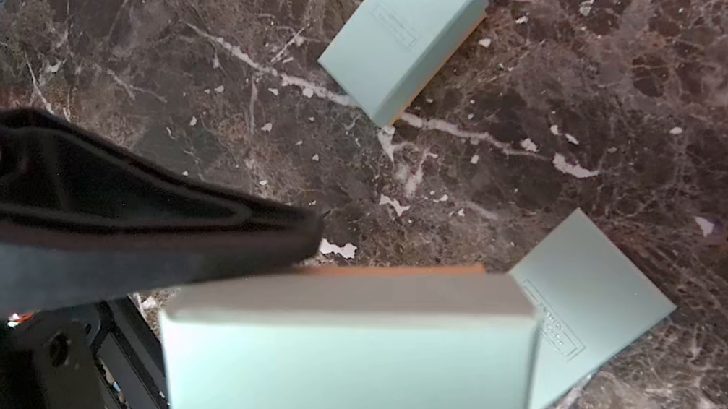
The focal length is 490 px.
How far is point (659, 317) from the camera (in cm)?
19.1
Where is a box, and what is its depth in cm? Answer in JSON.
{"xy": [421, 11], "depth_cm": 25.2}
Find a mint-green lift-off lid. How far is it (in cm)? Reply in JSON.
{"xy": [599, 303], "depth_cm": 20.1}
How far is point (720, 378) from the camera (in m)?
0.202
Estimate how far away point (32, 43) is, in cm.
47.9
